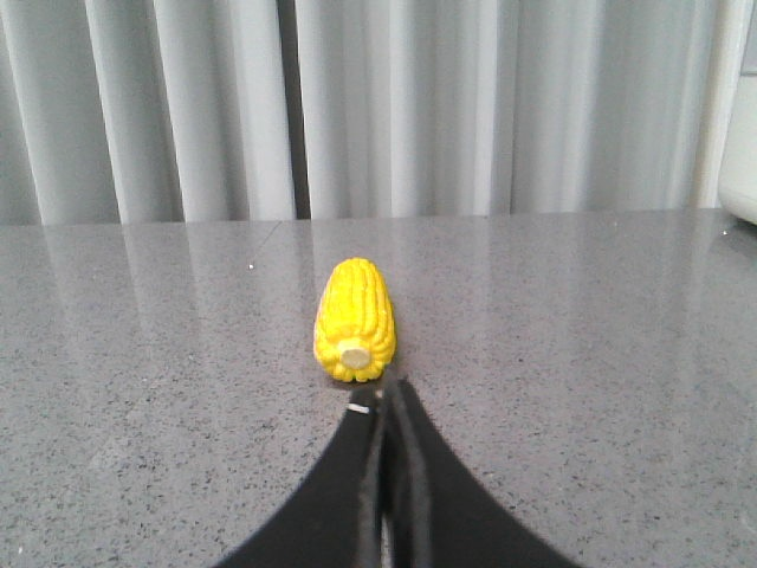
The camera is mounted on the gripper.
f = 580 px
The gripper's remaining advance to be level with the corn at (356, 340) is 20.8 cm.
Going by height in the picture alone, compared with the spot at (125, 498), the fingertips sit higher.
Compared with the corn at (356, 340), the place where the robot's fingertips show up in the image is lower.
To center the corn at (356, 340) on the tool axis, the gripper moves 1.5 cm to the left and 8.8 cm down.
